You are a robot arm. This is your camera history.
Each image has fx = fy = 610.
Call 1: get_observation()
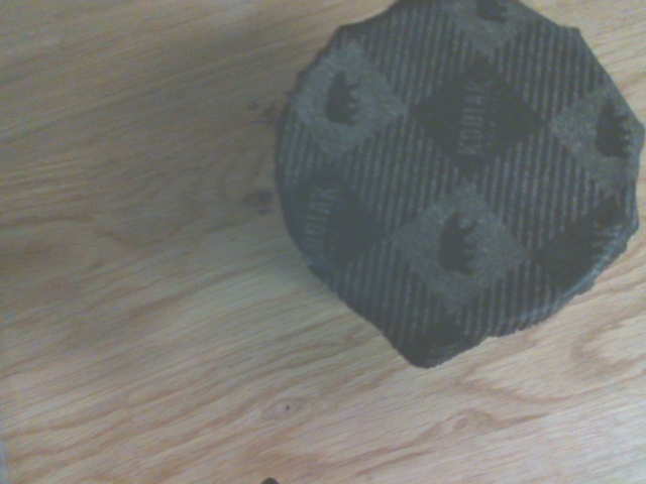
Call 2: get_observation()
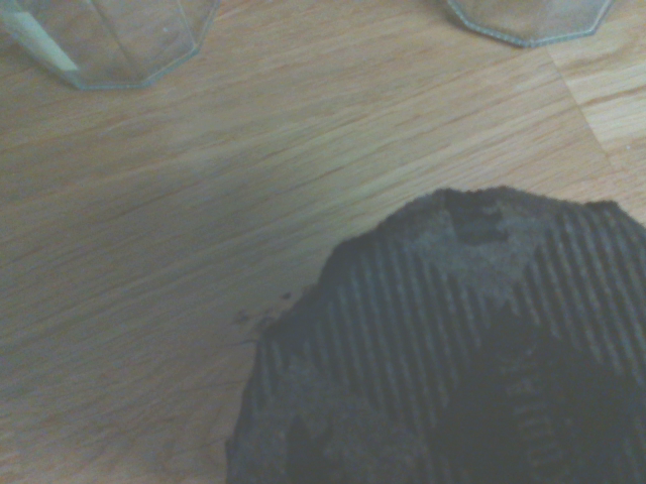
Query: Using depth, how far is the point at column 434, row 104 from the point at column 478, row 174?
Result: 2.7 cm
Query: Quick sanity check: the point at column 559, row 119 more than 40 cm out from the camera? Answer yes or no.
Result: No
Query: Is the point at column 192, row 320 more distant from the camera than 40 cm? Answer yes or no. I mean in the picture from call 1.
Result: No
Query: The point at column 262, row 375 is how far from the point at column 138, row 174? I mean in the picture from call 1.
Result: 9.7 cm
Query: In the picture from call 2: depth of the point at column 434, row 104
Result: 19.0 cm
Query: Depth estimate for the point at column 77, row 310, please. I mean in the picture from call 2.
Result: 18.2 cm
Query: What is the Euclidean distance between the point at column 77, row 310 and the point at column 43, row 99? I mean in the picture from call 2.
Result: 7.1 cm
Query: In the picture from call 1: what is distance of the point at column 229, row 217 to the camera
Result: 24.9 cm
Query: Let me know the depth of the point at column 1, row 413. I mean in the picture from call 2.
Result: 17.5 cm
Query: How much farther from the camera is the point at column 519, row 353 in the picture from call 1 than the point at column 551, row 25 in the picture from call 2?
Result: 5.7 cm
